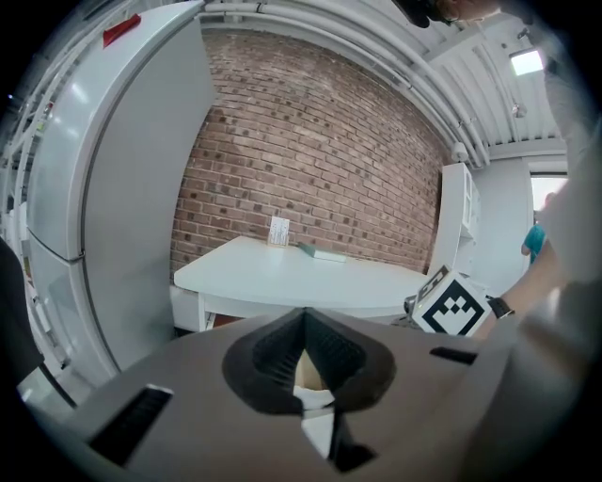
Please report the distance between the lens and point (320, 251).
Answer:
Point (320, 251) sits about 23.6 in away.
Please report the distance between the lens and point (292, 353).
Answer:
Point (292, 353) sits about 3.3 in away.
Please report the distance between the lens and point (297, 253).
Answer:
Point (297, 253) sits about 23.8 in away.
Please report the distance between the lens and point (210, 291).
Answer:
Point (210, 291) sits about 7.0 in away.
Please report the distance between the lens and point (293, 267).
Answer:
Point (293, 267) sits about 15.1 in away.
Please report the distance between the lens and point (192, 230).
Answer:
Point (192, 230) sits about 25.5 in away.
